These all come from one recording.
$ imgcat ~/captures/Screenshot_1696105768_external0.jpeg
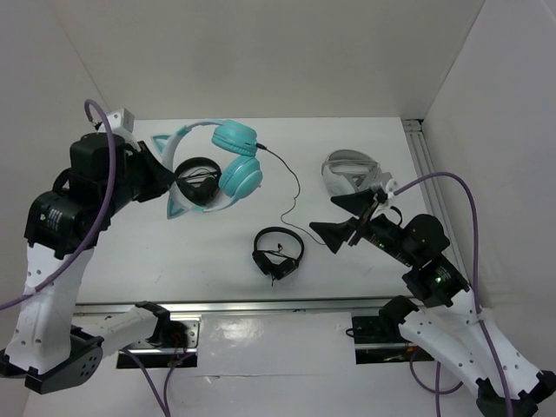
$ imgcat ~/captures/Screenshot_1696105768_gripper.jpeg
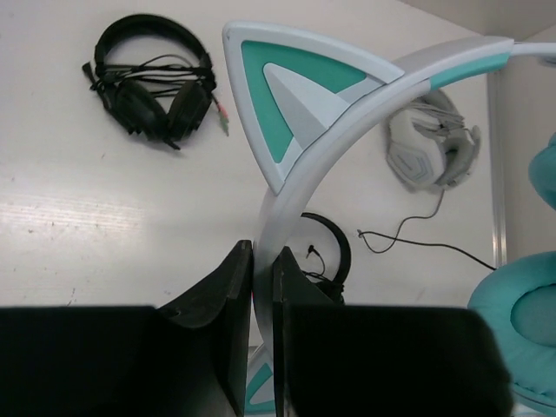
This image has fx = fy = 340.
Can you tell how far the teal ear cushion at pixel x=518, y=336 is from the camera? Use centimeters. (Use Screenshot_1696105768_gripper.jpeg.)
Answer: Roughly 15.6 cm from the viewpoint.
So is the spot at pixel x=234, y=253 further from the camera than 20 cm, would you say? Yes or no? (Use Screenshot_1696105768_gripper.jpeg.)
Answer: No
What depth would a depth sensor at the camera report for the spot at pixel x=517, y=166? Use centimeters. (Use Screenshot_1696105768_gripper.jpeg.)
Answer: I'd say 83.5 cm.
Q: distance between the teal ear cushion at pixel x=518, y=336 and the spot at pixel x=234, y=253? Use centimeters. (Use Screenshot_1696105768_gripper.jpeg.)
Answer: Around 13.7 cm, point to point.
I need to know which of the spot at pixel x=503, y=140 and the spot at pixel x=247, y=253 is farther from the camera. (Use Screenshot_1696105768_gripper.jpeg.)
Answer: The more distant is the spot at pixel x=503, y=140.
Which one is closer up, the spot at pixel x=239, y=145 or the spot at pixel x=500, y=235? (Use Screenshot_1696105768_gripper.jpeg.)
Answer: Should be the spot at pixel x=239, y=145.
